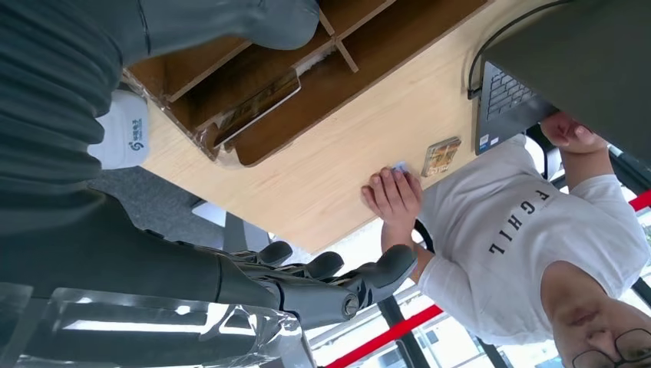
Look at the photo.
distance from camera to the blue logo at x=137, y=146? Reply in plain English.
The distance from the camera to the blue logo at x=137, y=146 is 0.304 metres.
Given point x=570, y=280 and point x=358, y=79, return the one closer to the camera. Reply in plain English.
Of point x=358, y=79 and point x=570, y=280, the one nearer the lens is point x=358, y=79.
Of point x=517, y=70 and point x=388, y=317, which sits deeper in the scene? Reply in plain English.
Between point x=388, y=317 and point x=517, y=70, the one that lies farther from the camera is point x=388, y=317.
Checking: how far is point x=563, y=320 from my camera right now? Reply in plain English.
The camera sees point x=563, y=320 at a depth of 0.644 metres.
what depth is point x=319, y=221 at
Reply in plain English.
The range from the camera to point x=319, y=221 is 0.609 metres.
